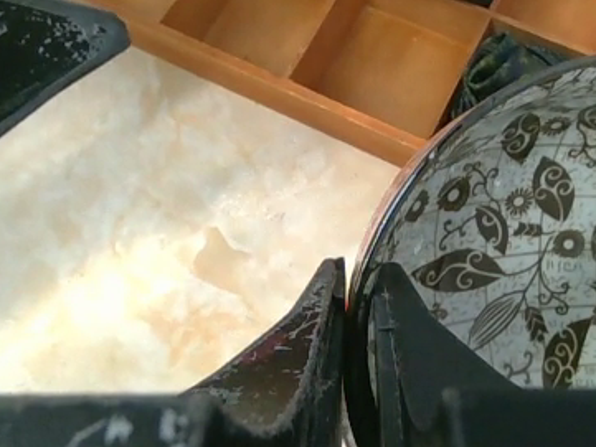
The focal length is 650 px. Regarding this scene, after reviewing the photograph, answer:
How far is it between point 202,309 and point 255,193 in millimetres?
73

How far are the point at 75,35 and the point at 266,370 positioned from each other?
152 mm

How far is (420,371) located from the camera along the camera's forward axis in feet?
0.270

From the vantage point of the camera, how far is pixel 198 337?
1.240ft

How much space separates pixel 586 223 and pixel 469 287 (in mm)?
38

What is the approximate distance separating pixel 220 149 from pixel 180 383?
5.41 inches

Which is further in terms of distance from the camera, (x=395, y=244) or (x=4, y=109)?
(x=4, y=109)

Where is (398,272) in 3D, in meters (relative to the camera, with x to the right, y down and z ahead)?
(0.020, 0.010, 0.128)

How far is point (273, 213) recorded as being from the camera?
0.386 meters

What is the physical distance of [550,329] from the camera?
0.171 metres

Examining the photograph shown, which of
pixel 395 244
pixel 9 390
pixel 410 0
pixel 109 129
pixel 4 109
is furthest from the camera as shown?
pixel 109 129

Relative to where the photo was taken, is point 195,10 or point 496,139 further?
point 195,10

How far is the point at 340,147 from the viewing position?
1.269 ft

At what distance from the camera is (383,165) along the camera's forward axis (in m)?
0.379

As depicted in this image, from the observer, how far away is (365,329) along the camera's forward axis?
0.100m

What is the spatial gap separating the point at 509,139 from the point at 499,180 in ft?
0.037

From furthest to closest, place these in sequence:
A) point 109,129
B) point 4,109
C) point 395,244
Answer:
point 109,129, point 4,109, point 395,244

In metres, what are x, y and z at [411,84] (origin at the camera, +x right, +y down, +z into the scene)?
(0.069, -0.084, 0.383)

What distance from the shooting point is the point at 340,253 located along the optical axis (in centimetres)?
37.2

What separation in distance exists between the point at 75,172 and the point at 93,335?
102 millimetres

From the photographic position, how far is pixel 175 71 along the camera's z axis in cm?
42.0

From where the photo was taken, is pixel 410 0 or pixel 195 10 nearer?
pixel 410 0

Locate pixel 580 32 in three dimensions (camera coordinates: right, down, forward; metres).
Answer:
(0.171, -0.116, 0.369)
